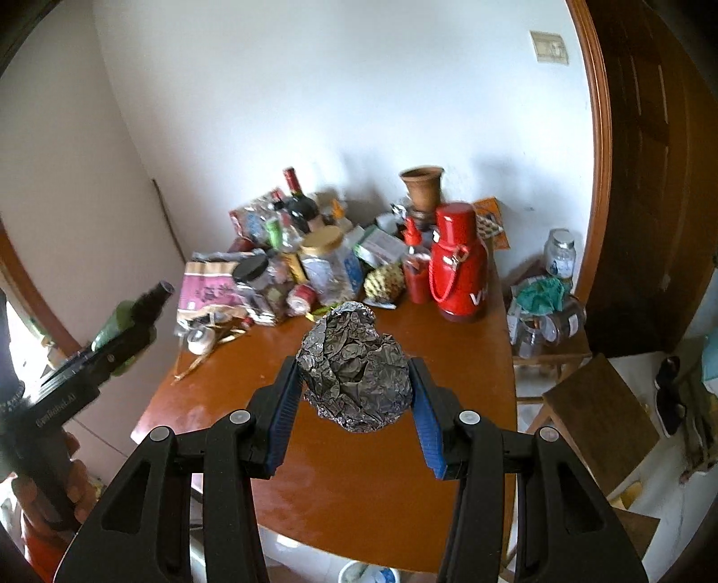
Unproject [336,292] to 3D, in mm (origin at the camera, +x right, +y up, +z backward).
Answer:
(-32, 9, -574)

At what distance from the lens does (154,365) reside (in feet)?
2.87

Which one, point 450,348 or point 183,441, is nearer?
point 183,441

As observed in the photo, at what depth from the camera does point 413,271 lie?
0.50m

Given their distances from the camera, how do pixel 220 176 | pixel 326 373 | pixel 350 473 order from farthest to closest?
pixel 220 176 > pixel 350 473 > pixel 326 373

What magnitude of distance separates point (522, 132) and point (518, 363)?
60.2cm

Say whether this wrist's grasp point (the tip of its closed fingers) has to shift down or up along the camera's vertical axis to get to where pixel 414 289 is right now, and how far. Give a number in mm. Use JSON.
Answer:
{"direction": "up", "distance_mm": 51}

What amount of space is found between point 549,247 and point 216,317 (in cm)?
89.7

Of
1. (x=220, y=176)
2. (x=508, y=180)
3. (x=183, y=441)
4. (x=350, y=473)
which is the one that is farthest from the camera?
(x=220, y=176)

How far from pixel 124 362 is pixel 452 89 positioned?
720mm

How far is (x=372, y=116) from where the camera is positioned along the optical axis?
565 millimetres

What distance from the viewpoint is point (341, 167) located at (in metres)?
0.68

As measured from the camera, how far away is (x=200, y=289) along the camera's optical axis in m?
0.69

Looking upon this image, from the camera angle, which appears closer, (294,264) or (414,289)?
(414,289)

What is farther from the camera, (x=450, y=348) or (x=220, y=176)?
(x=220, y=176)

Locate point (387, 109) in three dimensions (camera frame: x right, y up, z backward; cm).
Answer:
(8.3, 44.6, -54.3)

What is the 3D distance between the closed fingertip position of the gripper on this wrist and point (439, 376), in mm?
306

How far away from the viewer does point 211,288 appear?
0.68 meters

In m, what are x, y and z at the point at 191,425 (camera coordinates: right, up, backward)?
(-0.318, -0.256, -0.433)

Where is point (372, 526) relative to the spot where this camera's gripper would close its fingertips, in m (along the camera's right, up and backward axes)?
(0.024, -0.241, -0.116)

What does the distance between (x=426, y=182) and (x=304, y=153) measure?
1.307 ft

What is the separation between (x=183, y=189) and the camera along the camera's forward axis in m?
0.83

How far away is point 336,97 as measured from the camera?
0.55 metres

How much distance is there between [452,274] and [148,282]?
107.0 cm

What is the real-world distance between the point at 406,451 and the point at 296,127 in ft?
2.47

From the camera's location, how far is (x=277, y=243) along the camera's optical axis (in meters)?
0.70

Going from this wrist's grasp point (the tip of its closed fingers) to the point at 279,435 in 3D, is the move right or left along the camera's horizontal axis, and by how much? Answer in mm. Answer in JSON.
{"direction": "left", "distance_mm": 24}
